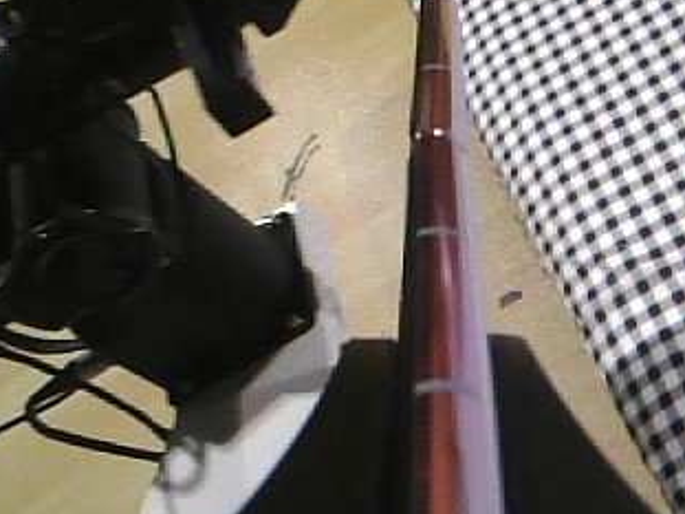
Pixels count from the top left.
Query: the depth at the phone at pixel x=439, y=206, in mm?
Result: 114
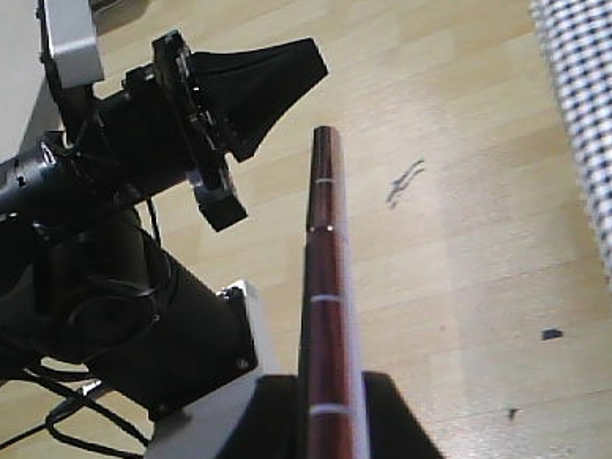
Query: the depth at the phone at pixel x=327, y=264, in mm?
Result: 132
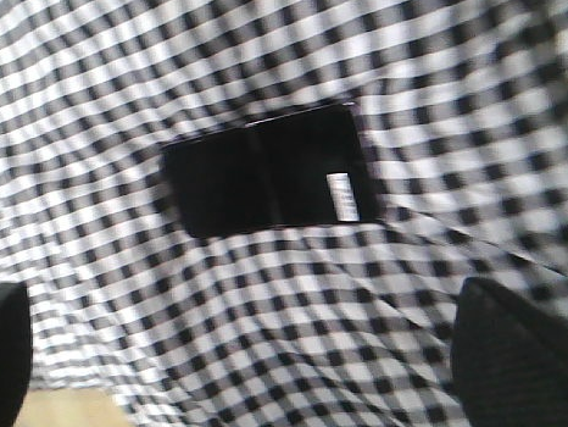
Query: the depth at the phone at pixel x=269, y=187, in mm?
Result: 400
